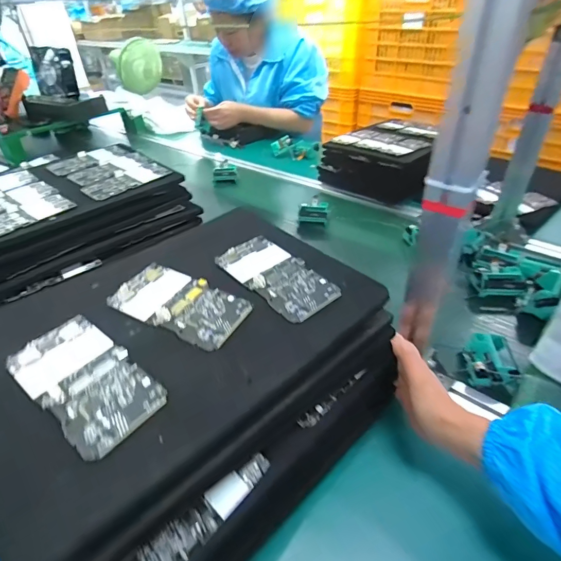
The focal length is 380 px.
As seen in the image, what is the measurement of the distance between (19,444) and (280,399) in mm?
181

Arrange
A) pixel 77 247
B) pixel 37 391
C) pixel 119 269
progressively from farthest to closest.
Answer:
pixel 77 247 > pixel 119 269 > pixel 37 391

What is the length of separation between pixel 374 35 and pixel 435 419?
1.720 meters

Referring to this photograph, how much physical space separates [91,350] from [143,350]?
4.3cm

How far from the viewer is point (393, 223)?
806mm

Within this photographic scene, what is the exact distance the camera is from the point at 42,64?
1251mm

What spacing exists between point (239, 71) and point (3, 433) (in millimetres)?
1403

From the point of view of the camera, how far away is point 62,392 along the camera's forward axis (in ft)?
0.933

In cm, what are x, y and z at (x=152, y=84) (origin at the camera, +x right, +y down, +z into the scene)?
(-56.4, -86.6, 167.5)

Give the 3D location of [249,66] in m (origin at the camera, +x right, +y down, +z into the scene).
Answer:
(-0.110, -0.756, 1.340)

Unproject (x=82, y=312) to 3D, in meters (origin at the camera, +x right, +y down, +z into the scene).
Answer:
(-0.183, 0.030, 0.351)

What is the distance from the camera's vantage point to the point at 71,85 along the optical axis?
1.287 m

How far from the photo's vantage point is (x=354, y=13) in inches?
62.78

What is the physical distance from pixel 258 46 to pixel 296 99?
20.1 centimetres

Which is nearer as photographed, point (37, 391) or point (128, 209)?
point (37, 391)

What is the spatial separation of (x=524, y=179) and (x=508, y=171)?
0.036 m

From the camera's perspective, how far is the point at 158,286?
37.9cm

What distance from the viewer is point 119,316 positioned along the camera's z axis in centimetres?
35.0

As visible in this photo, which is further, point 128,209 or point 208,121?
point 208,121

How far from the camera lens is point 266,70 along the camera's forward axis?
130.4 cm

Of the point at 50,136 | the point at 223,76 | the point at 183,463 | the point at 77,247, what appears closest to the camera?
the point at 183,463

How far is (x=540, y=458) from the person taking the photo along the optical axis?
0.316 meters

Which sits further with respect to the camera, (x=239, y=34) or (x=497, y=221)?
(x=239, y=34)
